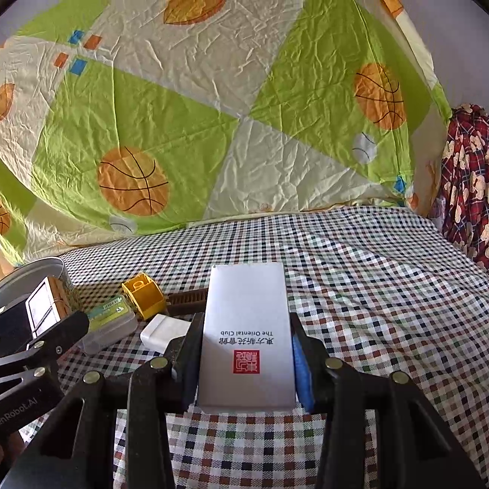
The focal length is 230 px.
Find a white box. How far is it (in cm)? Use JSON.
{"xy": [246, 374], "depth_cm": 8.6}
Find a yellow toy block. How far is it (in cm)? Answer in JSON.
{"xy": [144, 292], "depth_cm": 23.6}
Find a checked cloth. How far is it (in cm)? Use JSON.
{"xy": [378, 284], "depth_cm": 24.8}
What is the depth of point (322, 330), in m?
0.205
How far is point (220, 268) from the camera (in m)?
0.125
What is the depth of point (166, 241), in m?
0.447
